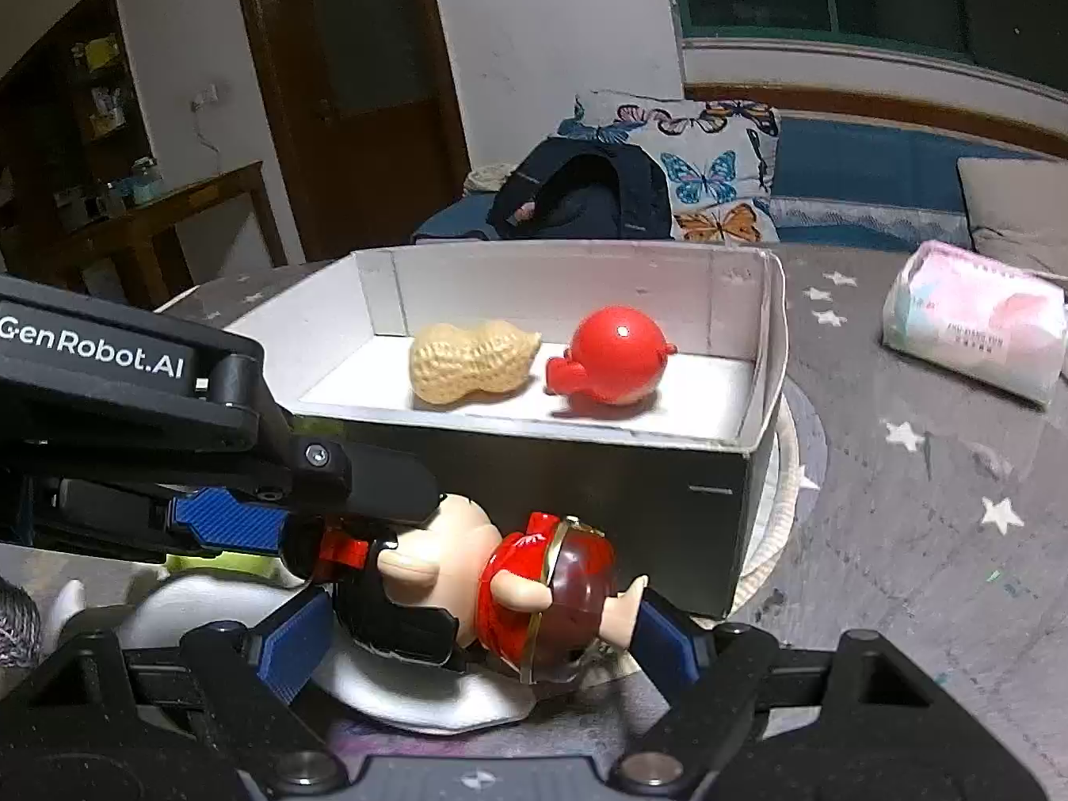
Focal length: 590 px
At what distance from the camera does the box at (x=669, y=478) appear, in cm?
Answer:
approx. 16.0 centimeters
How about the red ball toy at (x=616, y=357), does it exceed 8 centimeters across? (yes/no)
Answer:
no
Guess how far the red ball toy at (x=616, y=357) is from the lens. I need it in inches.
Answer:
approx. 10.5 inches
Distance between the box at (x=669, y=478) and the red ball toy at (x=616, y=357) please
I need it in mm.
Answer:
approx. 119 millimeters
